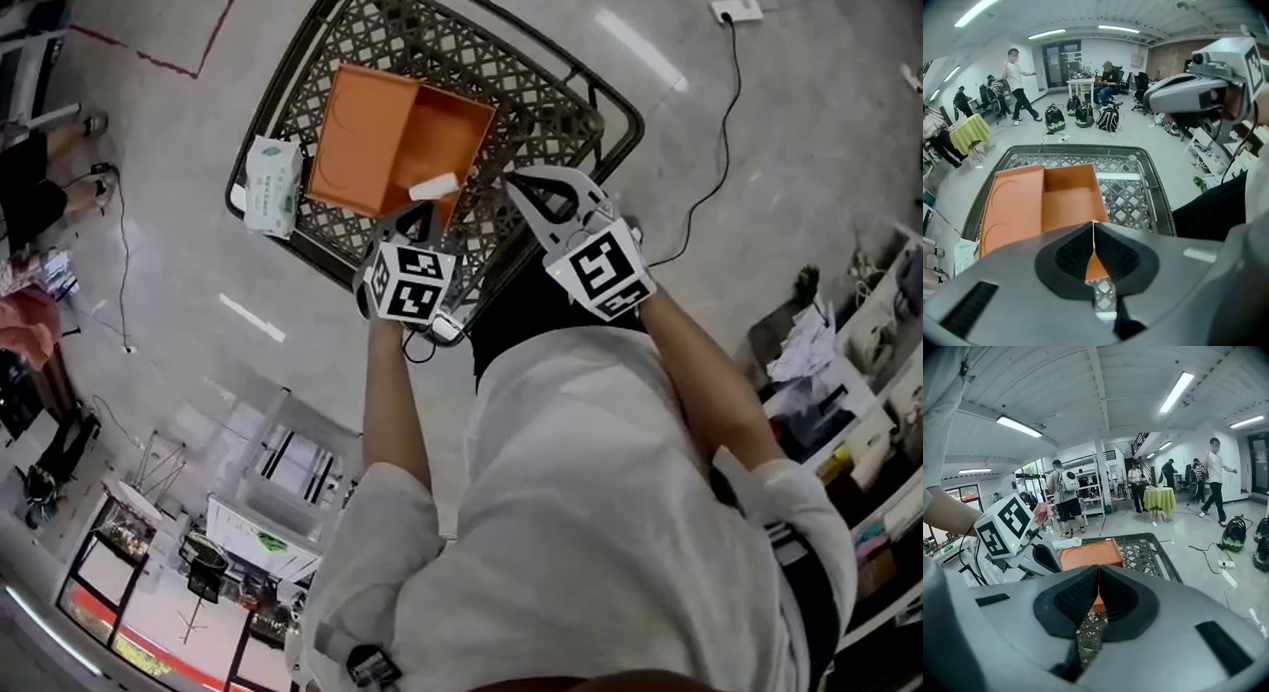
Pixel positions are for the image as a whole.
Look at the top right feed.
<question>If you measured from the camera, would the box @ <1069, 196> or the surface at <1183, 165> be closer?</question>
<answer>the box @ <1069, 196></answer>
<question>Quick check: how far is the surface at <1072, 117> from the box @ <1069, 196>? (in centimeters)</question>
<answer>around 229.4 cm</answer>
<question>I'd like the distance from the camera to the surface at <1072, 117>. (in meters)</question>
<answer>around 2.080 m</answer>
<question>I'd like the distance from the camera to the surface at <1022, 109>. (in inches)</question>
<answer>around 107.3 in</answer>
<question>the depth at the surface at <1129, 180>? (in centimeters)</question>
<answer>around 32.5 cm</answer>
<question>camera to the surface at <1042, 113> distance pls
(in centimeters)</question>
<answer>around 230.3 cm</answer>
